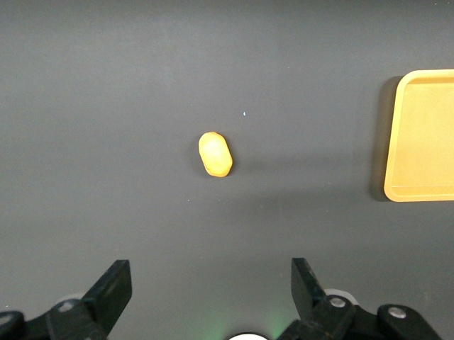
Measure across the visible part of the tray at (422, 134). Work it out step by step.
Physical size ≈ 26.7 cm
Edge pixels: (418, 71), (418, 200)
Size in pixels = 200 − 71 = 129 px
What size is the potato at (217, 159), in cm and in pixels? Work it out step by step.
Physical size ≈ 9.5 cm
Edge pixels: (207, 131), (223, 177)
Size in pixels = √((223 − 207)² + (177 − 131)²) = 49 px
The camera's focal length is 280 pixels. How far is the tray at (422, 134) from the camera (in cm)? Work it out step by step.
Depth = focal length × physical size ÷ size in pixels = 280 × 26.7 ÷ 129 = 58.0 cm
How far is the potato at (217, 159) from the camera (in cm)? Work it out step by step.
Depth = focal length × physical size ÷ size in pixels = 280 × 9.5 ÷ 49 = 54.3 cm
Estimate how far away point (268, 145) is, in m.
0.58
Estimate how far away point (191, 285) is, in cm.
66.6
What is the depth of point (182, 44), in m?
0.52
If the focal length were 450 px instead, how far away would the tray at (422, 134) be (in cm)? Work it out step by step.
Depth = focal length × physical size ÷ size in pixels = 450 × 26.7 ÷ 129 = 93.1 cm
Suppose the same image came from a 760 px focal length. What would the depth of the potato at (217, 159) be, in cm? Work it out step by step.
Depth = focal length × physical size ÷ size in pixels = 760 × 9.5 ÷ 49 = 147.3 cm
